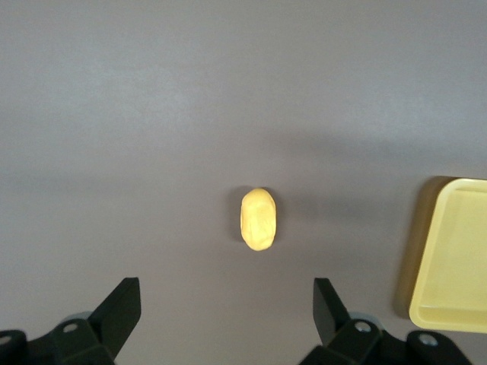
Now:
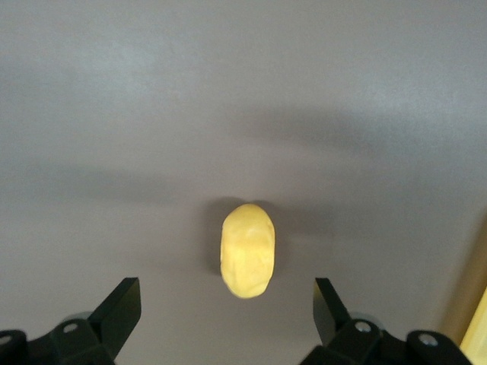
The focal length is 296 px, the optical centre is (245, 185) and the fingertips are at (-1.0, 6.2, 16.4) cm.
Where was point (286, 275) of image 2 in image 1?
[285, 238]
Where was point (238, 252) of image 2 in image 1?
[252, 217]
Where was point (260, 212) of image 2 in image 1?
[266, 193]
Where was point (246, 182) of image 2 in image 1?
[257, 176]
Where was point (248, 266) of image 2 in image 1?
[259, 226]
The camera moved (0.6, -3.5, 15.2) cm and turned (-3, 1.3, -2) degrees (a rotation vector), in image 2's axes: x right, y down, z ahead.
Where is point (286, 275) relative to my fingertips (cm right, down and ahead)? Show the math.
In image 1: (285, 238)
Lens distortion: small
Without the rotation = (285, 238) rotated by (3, -1.3, 2) degrees = (276, 223)
Disparity in y = 223 - 275 = -52 px
Pixels from centre = 223 - 185 = 38 px
Depth = (focal length · move down - pixels from centre · move ahead) / disparity = (296 · (-3.5) - 38 · 15.2) / (-52) = (-1036 - 577.6) / (-52) = -1613.6 / (-52) = 31.0 cm
Right of the camera = (x - centre x) · depth / focal length = (286 - 245) · 31.0 / 296 = 4.3 cm
Down from the camera = (y - centre y) · depth / focal length = (275 - 185) · 31.0 / 296 = 9.4 cm
From the fingertips = (right, down, depth) - fingertips = (4.3, 9.4, 31.0) - (-1.0, 6.2, 16.4) = (5.3, 3.2, 14.6) cm
If I closed now, would that point be between the fingertips? no
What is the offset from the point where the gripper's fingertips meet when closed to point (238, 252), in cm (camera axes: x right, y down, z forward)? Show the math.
In image 1: (252, 217)
Lens distortion: small
Without the rotation = (252, 217) rotated by (3, -1.3, 2) degrees = (244, 201)
Disparity in y = 201 - 252 = -51 px
Pixels from centre = 201 - 185 = 16 px
Depth = (focal length · move down - pixels from centre · move ahead) / disparity = (296 · (-3.5) - 16 · 15.2) / (-51) = (-1036 - 243.2) / (-51) = -1279.2 / (-51) = 25.1 cm
Right of the camera = (x - centre x) · depth / focal length = (238 - 245) · 25.1 / 296 = -0.6 cm
Down from the camera = (y - centre y) · depth / focal length = (252 - 185) · 25.1 / 296 = 5.7 cm
From the fingertips = (right, down, depth) - fingertips = (-0.6, 5.7, 25.1) - (-1.0, 6.2, 16.4) = (0.4, -0.5, 8.7) cm
If I closed now, would that point be between the fingertips? no
